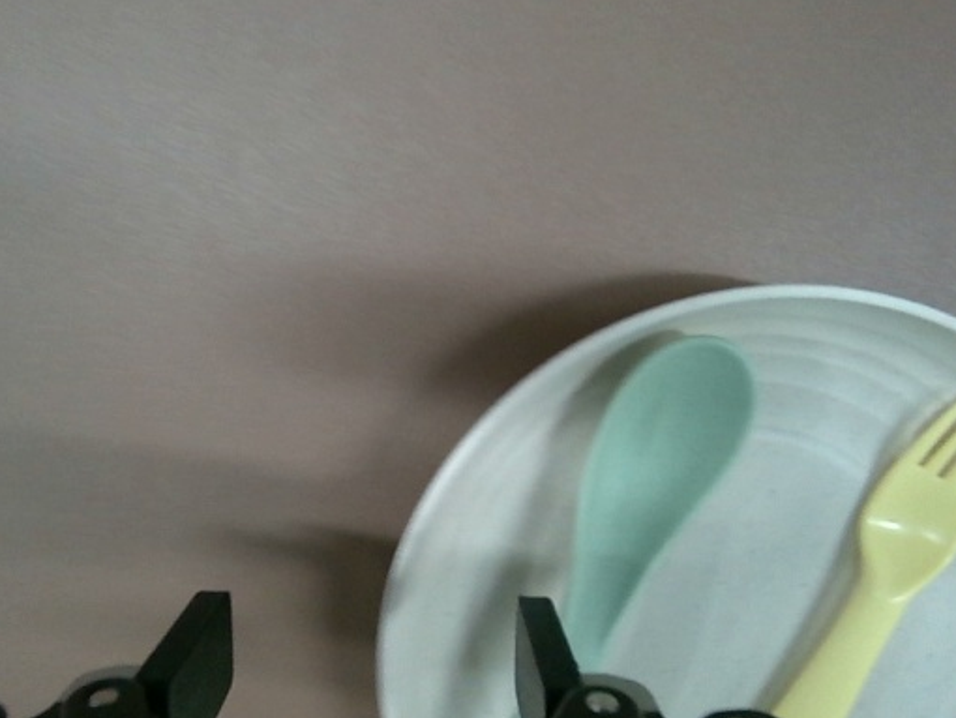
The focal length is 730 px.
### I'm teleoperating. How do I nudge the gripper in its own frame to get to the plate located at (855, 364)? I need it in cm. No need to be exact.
Right: 13 centimeters, up: 6 centimeters, forward: 4 centimeters

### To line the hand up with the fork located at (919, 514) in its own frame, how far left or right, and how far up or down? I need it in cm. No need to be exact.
Right: 15 centimeters, up: 2 centimeters

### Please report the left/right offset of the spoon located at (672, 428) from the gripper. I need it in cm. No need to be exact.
Right: 8 centimeters

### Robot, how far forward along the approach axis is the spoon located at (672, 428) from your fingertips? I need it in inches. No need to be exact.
About 1 inch

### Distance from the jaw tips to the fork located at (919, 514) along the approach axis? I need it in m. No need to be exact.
About 0.04 meters

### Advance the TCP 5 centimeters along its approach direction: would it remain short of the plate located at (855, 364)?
No

